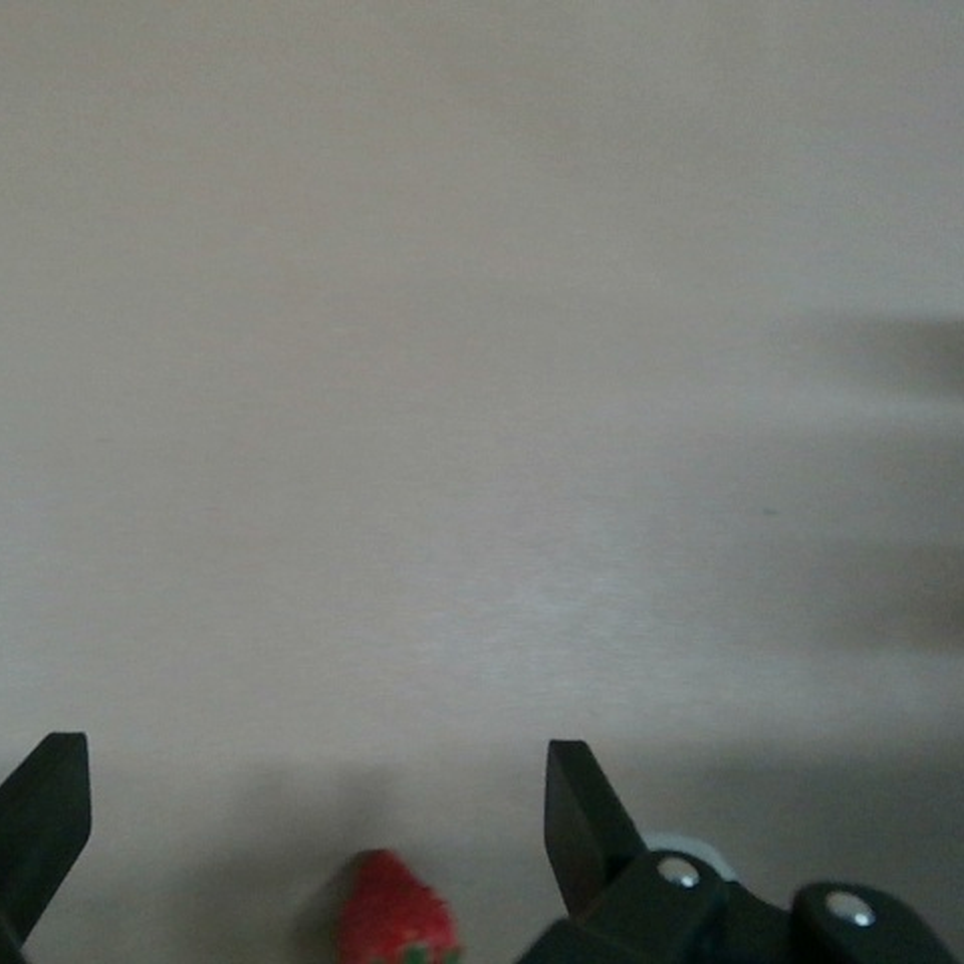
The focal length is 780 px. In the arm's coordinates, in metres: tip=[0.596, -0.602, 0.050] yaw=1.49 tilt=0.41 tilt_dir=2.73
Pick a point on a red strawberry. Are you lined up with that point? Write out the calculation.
Red strawberry: pixel (394, 922)
Where the gripper would land: (305, 772)
Gap right in the picture ≈ 0.020 m
Gap up in the picture ≈ -0.034 m
Picture right, in the arm's axes = (cos(yaw), sin(yaw)) = (cos(1.49), sin(1.49)) = (0.081, 0.997)
Picture up, in the arm's axes = (-sin(yaw), cos(yaw)) = (-0.997, 0.081)
Move = gap right × picture right + gap up × picture up = 0.020 × (0.081, 0.997) + (-0.034) × (-0.997, 0.081) = (0.036, 0.017) m
New position = tip + move = (0.596, -0.602) + (0.036, 0.017) = (0.632, -0.585) m
Length of the move = √(0.036² + 0.017²) = 0.040 m
Lined up (within 0.02 m)? 0.040 ≥ 0.02, so no
